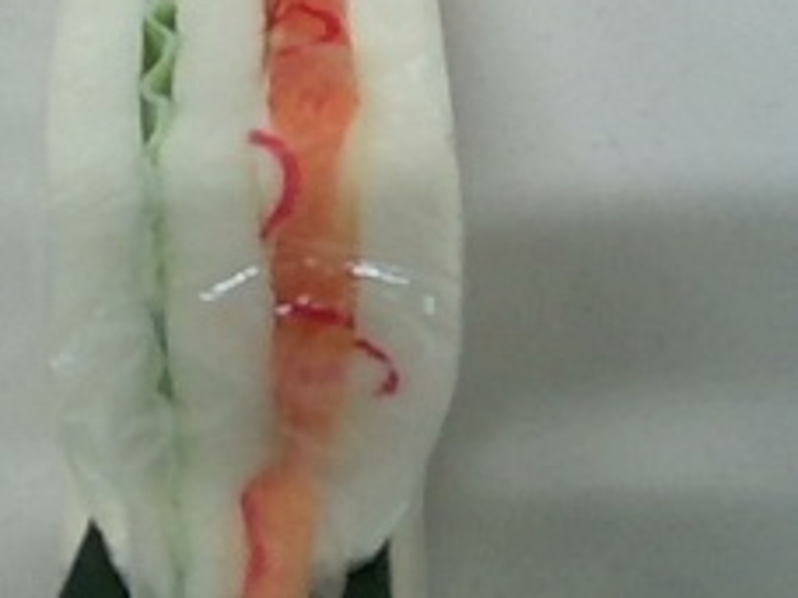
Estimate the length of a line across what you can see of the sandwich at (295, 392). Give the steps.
Actual size ≈ 4.0 cm
Opposite edges: (60, 400), (455, 387)
Size in the image = √((455 − 60)² + (400 − 387)²) = 395 px
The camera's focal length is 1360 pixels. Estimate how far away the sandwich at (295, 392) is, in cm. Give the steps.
Distance = focal length × actual size / size in the image = 1360 × 4.0 / 395 = 13.8 cm
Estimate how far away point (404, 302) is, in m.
0.138
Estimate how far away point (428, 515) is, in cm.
21.9
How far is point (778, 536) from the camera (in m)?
0.222
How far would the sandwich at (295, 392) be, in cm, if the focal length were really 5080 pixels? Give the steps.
Distance = focal length × actual size / size in the image = 5080 × 4.0 / 395 = 51.4 cm
